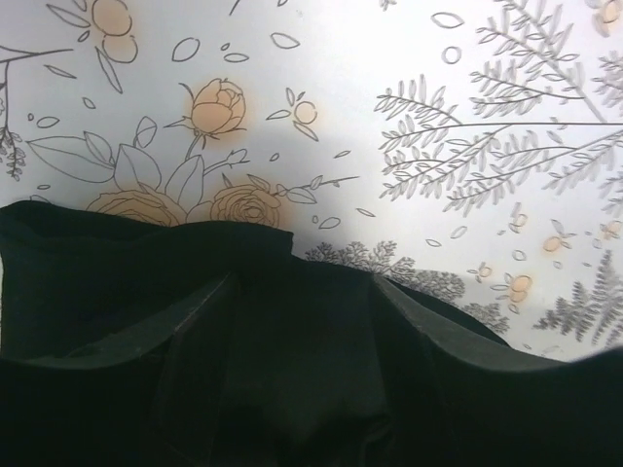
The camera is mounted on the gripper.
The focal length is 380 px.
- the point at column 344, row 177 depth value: 145 mm
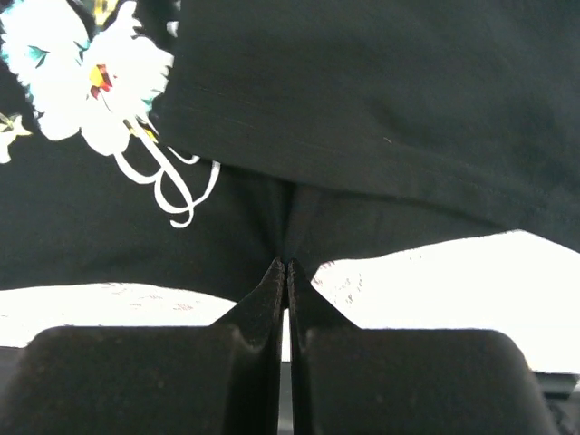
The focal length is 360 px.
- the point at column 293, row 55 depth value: 137 mm
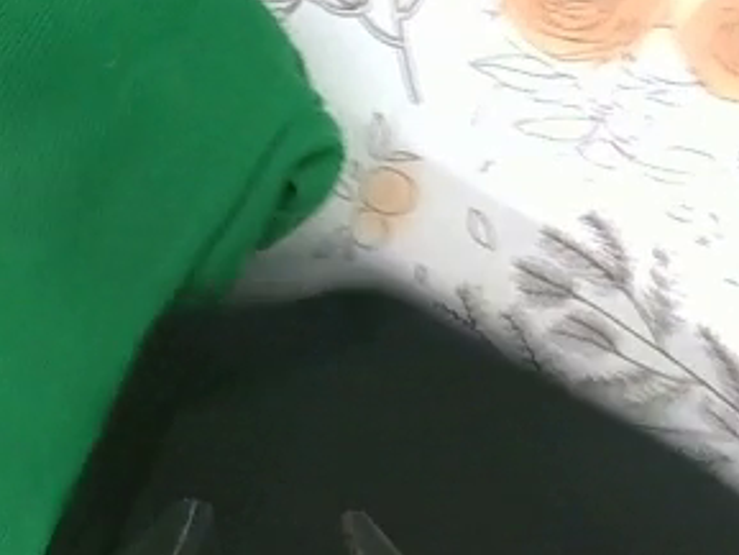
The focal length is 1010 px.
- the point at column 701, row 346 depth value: 252 mm
